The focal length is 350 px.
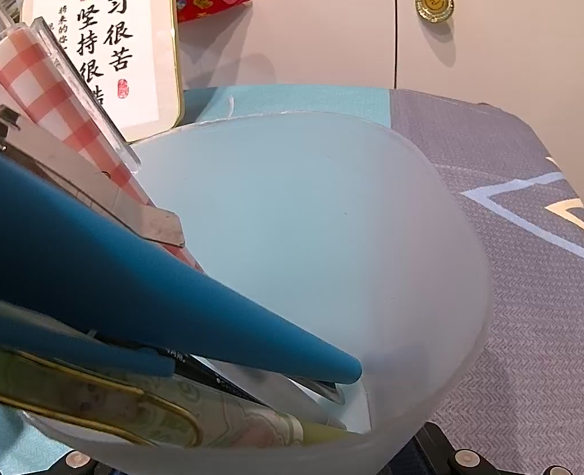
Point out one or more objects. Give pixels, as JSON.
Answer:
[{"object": "cloudy plastic cup", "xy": [332, 260]}]

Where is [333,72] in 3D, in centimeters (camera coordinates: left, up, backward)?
(-7.2, 28.1, -54.4)

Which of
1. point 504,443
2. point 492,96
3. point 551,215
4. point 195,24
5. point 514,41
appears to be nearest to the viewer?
point 504,443

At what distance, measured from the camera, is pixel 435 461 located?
0.231 feet

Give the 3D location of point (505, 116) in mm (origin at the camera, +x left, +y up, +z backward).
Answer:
(-240, 147, -331)

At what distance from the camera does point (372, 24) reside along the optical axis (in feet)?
1.542

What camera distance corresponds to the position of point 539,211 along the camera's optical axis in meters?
0.196

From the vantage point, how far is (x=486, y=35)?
412 millimetres

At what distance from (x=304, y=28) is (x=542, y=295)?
52.8cm

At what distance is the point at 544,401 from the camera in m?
0.105

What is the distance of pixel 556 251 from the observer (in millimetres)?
168

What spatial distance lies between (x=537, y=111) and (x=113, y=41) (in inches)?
23.46

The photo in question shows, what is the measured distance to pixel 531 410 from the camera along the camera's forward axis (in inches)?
4.06

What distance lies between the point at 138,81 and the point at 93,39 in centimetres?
7.9

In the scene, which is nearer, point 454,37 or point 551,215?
point 551,215

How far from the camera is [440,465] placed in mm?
69

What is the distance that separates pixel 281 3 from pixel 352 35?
0.124m

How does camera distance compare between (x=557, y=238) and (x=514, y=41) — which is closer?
(x=557, y=238)
